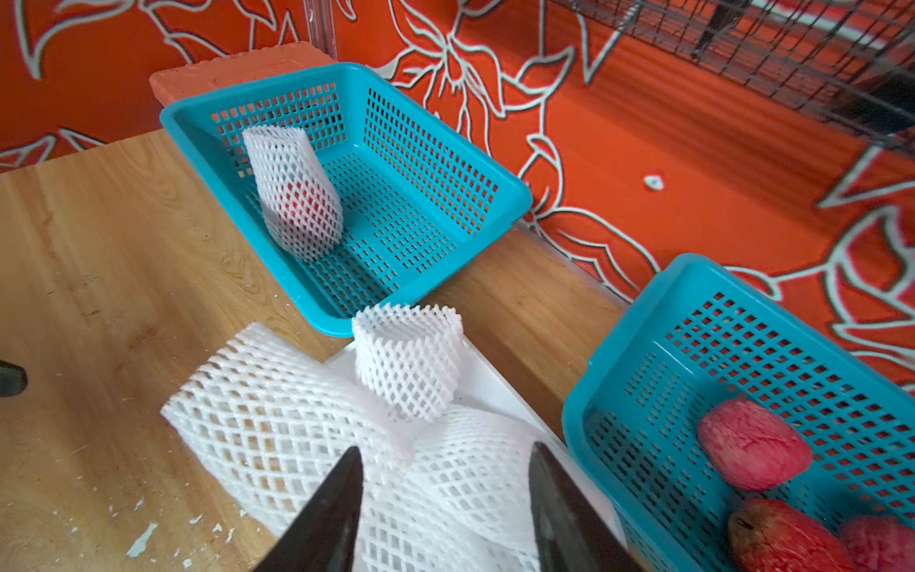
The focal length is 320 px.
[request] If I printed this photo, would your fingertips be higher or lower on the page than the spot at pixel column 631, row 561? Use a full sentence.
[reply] The fingertips are higher in the photo.
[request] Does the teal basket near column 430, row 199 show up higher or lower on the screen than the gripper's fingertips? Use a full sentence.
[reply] In the photo, the teal basket near column 430, row 199 appears higher than the gripper's fingertips.
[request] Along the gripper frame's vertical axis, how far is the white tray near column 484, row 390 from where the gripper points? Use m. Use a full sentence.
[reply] The gripper's vertical error to the white tray near column 484, row 390, expressed in its own frame, is 0.115 m down.
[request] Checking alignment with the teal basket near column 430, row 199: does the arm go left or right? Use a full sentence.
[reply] To grasp the teal basket near column 430, row 199, the jaws have to slide left.
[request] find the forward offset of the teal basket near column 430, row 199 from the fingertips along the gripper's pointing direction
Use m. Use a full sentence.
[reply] The teal basket near column 430, row 199 lies ahead of the gripper tips, along the gripper axis, by 0.400 m.
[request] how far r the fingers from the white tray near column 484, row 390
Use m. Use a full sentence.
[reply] The white tray near column 484, row 390 is located 0.187 m from the end effector's fingertips.
